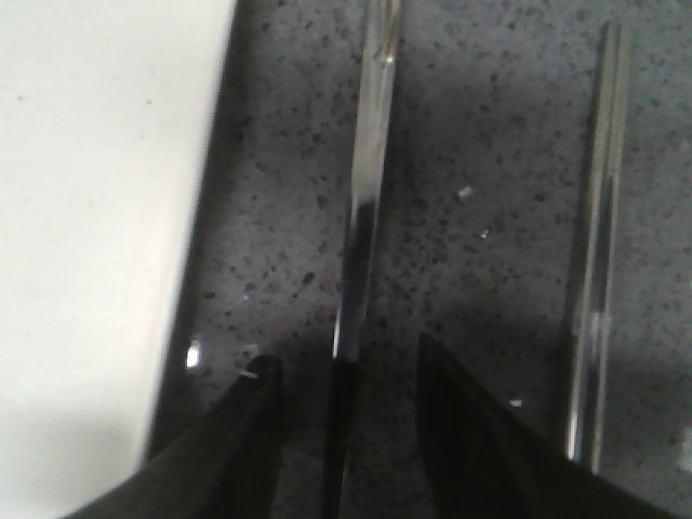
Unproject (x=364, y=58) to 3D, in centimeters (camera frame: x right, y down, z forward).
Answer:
(0.6, -4.7, 13.4)

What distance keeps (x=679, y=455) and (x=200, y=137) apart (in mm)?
146

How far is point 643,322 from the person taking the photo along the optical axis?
0.14 m

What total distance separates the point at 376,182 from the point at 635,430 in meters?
0.09

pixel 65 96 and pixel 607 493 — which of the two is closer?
pixel 607 493

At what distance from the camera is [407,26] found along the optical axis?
0.444 ft

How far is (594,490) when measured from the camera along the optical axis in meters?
0.07

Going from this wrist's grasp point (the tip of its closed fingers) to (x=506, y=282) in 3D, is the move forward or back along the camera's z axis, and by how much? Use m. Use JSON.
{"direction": "forward", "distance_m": 0.020}

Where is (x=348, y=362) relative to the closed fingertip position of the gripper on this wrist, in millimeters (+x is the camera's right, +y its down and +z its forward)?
(-2, -4, 14)

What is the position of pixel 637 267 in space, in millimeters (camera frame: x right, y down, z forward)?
(77, 5, 140)

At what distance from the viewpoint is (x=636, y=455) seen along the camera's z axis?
0.14 metres

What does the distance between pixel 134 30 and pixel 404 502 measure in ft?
0.43

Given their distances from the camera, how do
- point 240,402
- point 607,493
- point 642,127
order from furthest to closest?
1. point 642,127
2. point 240,402
3. point 607,493

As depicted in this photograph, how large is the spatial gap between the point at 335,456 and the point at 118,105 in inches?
3.84

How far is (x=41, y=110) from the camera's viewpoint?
0.404 ft

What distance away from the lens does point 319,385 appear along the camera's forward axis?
13.0 centimetres

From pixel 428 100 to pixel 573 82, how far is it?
0.128 ft

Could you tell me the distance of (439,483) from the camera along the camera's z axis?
101mm

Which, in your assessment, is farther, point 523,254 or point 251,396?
point 523,254

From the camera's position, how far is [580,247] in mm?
138

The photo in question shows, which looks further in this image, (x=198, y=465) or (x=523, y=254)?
(x=523, y=254)

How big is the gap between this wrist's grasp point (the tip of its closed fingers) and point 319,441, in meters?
0.02

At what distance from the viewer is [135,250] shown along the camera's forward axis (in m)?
0.12

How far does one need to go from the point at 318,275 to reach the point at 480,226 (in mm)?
43

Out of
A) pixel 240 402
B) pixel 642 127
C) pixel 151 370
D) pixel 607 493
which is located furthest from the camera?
pixel 642 127

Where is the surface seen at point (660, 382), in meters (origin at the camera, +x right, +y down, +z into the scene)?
(0.083, 0.035, 0.140)

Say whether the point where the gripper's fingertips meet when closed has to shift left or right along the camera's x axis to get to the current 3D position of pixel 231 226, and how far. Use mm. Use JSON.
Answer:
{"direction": "left", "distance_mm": 30}
